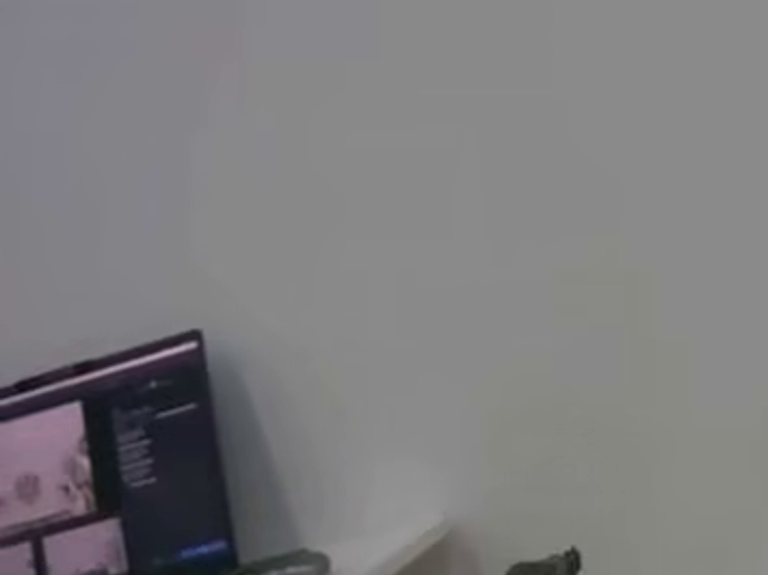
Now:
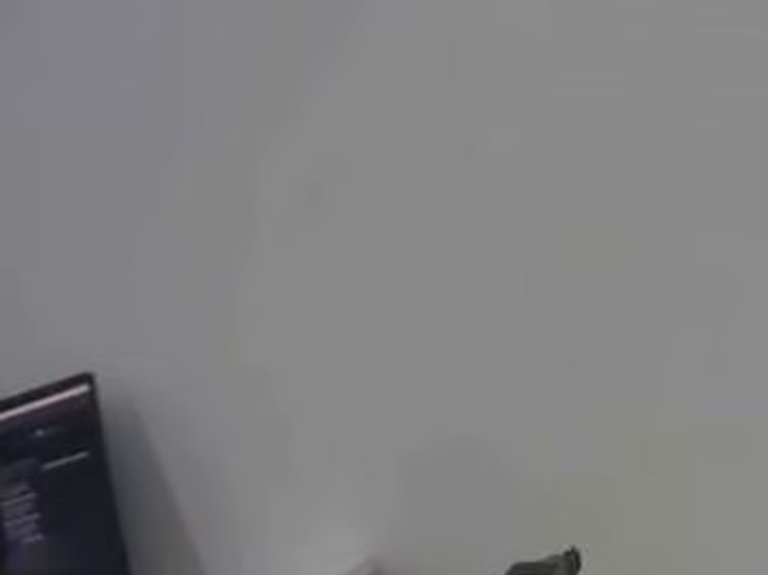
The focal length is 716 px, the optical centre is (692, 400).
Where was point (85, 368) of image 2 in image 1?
[194, 326]
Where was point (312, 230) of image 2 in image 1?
[408, 202]
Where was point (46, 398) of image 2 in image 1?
[158, 353]
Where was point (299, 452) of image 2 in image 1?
[386, 415]
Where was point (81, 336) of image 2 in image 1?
[191, 295]
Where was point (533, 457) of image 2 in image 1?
[608, 430]
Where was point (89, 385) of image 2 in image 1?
[198, 342]
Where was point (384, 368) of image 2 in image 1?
[469, 338]
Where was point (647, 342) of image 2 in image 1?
[726, 324]
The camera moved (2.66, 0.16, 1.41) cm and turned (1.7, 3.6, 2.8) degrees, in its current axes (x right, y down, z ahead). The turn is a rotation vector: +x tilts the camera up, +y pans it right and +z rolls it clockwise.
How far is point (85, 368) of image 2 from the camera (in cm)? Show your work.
Same point in image 1: (194, 326)
Lens distortion: too large to triangulate
Depth by eye ≈ 67.4 cm
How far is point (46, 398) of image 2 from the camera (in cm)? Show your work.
Same point in image 1: (158, 353)
Lens distortion: too large to triangulate
Depth by eye ≈ 65.4 cm
